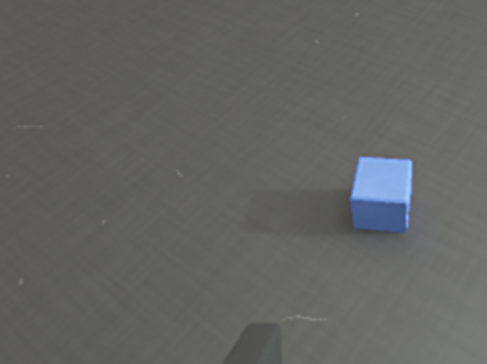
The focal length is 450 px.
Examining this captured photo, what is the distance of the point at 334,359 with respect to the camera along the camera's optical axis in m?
0.240

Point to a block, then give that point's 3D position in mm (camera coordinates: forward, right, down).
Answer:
[381,193], at (260, 85, 7)

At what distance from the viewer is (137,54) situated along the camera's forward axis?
0.491m

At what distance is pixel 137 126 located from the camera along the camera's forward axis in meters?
0.416

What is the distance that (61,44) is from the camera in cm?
53.4

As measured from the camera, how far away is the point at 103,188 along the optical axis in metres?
0.377

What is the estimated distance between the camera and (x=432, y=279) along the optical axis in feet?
0.825
